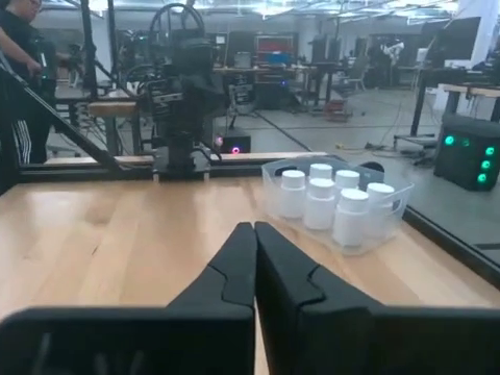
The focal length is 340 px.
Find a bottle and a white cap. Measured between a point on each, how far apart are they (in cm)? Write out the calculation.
Bottle: pixel (319, 202), depth ≈ 49.9 cm
White cap: pixel (292, 176), depth ≈ 52.8 cm
Gap in the image plane ≈ 5.1 cm
Depth gap = 52.8 - 49.9 = 2.9 cm
Total distance = √(gap in the image plane² + depth gap²) = √(5.1² + 2.9²) = 5.9 cm
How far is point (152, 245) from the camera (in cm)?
48.3
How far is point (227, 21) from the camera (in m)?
4.630
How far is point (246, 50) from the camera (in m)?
4.731
